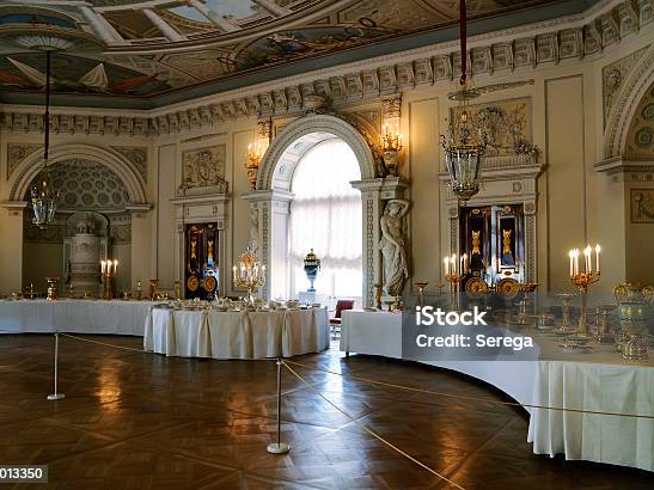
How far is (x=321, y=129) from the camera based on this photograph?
11.5m

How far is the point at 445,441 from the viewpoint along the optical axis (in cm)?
464

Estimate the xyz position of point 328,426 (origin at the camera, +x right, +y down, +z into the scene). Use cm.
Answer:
(1, 163, 511)

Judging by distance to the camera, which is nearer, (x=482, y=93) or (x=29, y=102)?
(x=482, y=93)

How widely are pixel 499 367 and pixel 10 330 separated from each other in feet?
32.8

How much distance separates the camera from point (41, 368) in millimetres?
7959

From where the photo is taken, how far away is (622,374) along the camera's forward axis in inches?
155

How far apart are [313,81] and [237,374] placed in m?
6.52

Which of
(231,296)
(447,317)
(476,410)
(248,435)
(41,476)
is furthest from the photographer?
(231,296)

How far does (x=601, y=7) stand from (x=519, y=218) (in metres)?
3.31

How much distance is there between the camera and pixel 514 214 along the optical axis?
30.8 ft

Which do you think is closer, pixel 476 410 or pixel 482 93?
pixel 476 410

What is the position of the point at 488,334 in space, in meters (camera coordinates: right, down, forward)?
(1.98, 1.09, 6.92)

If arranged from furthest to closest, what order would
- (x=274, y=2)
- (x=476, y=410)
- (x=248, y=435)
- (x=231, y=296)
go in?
1. (x=231, y=296)
2. (x=274, y=2)
3. (x=476, y=410)
4. (x=248, y=435)

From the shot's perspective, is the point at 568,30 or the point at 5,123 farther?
the point at 5,123

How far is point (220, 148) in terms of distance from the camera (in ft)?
43.8

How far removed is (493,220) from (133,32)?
745 centimetres

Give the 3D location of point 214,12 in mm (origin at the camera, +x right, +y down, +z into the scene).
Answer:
(-1926, -3986, 9758)

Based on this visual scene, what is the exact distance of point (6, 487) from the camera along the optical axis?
3.68 metres

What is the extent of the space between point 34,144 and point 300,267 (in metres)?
7.26

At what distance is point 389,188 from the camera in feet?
34.5

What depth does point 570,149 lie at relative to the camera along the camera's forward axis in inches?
350

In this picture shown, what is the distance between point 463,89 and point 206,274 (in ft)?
30.5
